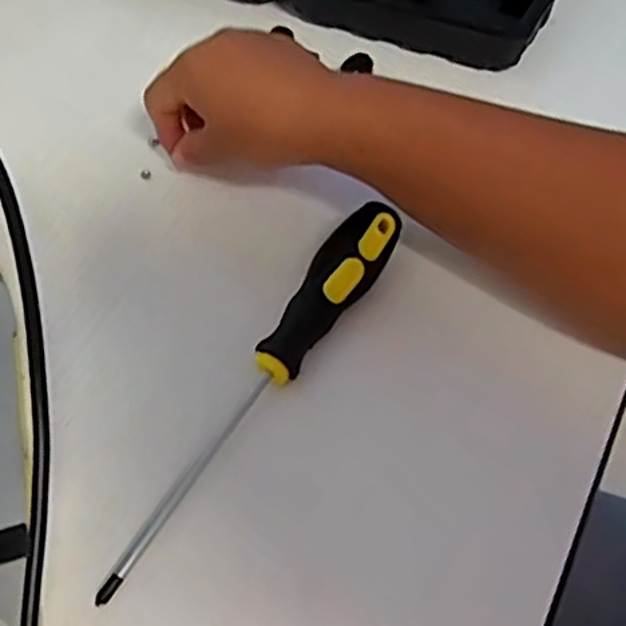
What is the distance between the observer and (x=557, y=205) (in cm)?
33.2

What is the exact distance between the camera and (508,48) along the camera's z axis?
462 millimetres

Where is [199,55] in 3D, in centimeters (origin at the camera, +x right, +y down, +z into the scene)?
(-5.8, -13.0, 37.4)

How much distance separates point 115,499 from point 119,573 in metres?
0.032

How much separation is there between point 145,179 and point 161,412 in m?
0.154

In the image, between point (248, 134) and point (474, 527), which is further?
point (248, 134)

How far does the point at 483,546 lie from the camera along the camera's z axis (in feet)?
1.054

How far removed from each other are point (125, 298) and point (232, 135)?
3.86 inches

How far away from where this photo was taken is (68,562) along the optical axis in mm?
308

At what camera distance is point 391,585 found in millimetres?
315

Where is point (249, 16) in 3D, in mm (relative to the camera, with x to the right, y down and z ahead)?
(-48, -216, 544)

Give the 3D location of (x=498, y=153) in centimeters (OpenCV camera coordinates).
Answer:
(7.8, -6.9, 33.4)

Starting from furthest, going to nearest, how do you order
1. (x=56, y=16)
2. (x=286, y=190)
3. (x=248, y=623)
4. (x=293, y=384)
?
1. (x=56, y=16)
2. (x=286, y=190)
3. (x=293, y=384)
4. (x=248, y=623)

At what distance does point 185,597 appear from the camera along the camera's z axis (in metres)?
0.306

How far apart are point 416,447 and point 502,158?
0.430 feet

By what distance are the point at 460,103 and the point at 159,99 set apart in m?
0.156

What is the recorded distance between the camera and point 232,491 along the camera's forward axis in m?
0.331

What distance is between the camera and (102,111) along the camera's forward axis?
1.697 ft

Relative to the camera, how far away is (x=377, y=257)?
0.366 meters

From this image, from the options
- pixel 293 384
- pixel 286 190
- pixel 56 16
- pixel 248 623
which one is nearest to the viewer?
pixel 248 623

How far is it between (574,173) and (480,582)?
17.2cm

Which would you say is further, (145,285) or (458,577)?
(145,285)

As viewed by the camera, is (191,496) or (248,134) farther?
(248,134)
